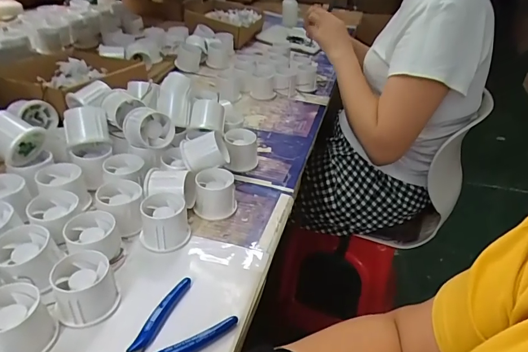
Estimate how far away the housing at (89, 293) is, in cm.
38.4
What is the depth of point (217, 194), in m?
0.503
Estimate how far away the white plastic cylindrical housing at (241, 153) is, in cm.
61.9
